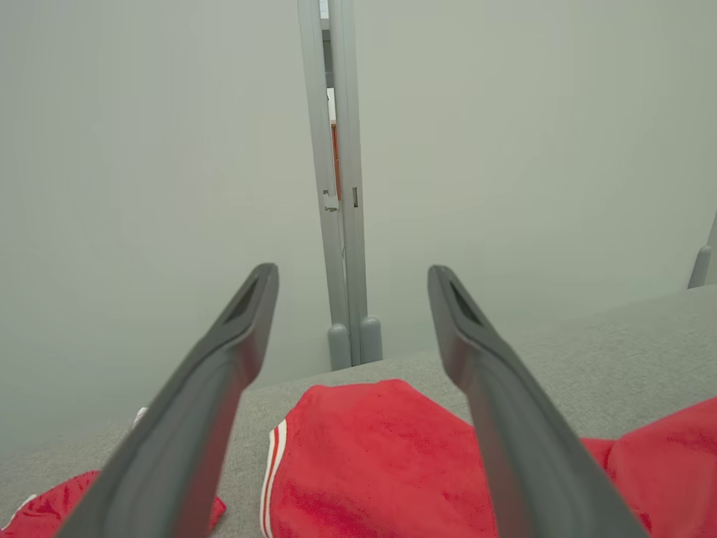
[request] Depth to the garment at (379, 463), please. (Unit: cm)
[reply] It's roughly 23.7 centimetres from the lens.
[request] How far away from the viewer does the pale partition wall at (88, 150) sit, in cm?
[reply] Approximately 47.6 centimetres.
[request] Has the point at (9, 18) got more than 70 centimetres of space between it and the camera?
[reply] no
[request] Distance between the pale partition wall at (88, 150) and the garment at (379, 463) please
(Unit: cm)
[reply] I'd say 54.1 centimetres.
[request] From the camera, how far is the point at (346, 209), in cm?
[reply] Maybe 61.9 centimetres.
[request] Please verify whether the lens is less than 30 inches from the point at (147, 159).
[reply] yes
